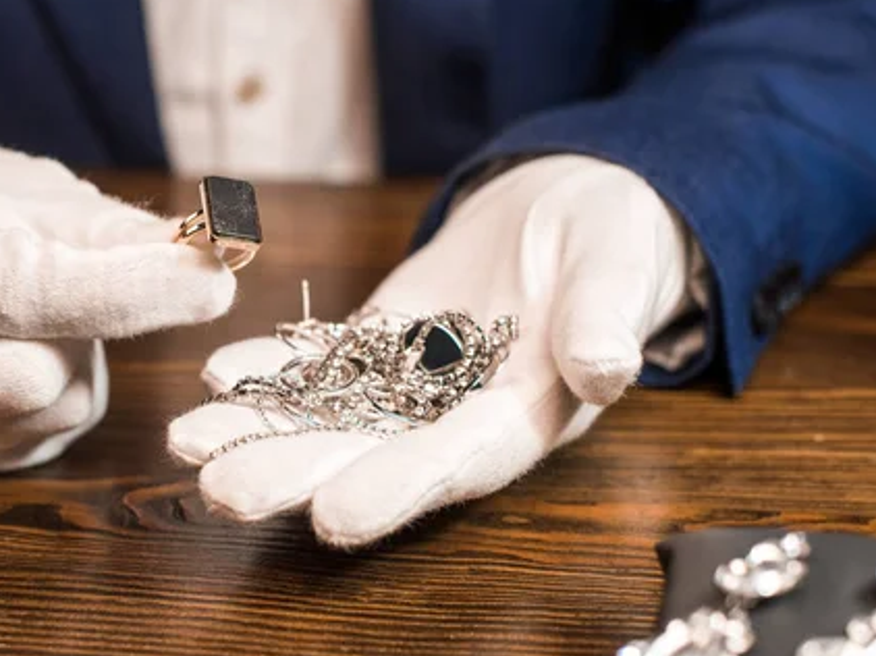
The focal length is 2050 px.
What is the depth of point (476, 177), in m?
0.677
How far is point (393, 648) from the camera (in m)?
0.491
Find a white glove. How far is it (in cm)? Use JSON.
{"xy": [544, 385], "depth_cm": 54.8}
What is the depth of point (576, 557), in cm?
52.6
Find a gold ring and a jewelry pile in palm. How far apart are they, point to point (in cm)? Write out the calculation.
Gold ring: at (225, 221), depth ~ 51.2 cm
Jewelry pile in palm: at (372, 372), depth ~ 57.2 cm
Difference in the image plane ~ 5.5 cm
Depth difference = 57.2 - 51.2 = 6.0 cm
Distance = sqrt(difference in the image plane**2 + depth difference**2) = sqrt(5.5**2 + 6.0**2) = 8.1 cm
